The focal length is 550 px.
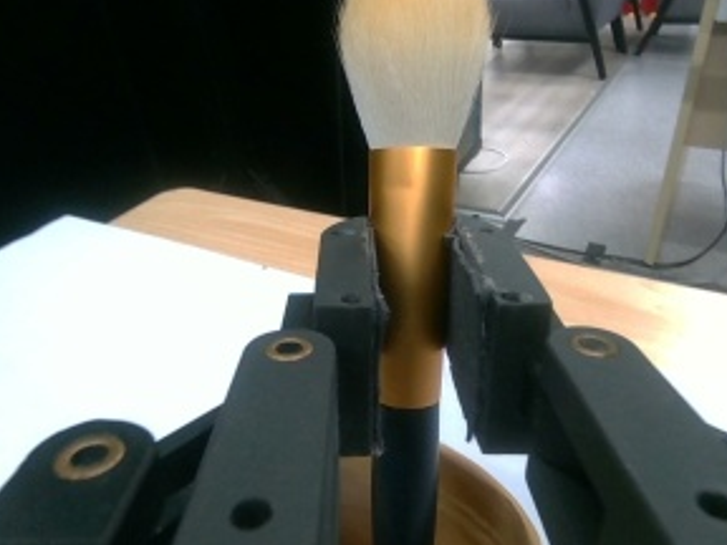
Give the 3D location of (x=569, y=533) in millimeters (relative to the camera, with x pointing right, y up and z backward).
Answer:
(27, -34, -69)

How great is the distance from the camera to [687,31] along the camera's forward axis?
11.332 ft

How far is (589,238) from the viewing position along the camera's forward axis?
1.693 m

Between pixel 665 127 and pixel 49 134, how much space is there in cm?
231.3

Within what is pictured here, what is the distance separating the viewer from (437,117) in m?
0.089

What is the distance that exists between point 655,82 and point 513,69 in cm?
78.2

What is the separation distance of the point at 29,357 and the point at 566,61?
11.749 ft

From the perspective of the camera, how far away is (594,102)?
8.754 ft

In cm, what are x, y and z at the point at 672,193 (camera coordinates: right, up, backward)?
(80.1, 20.6, -140.7)

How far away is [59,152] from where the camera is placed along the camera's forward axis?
1.045 m

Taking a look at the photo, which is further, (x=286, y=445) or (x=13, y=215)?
(x=13, y=215)

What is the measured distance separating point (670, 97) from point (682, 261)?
1.490m

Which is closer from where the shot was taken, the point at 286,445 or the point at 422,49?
the point at 286,445

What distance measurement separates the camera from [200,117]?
4.235 feet

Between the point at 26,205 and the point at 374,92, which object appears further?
the point at 26,205

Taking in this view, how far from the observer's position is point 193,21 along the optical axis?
1.179 metres

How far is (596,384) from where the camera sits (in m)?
0.065
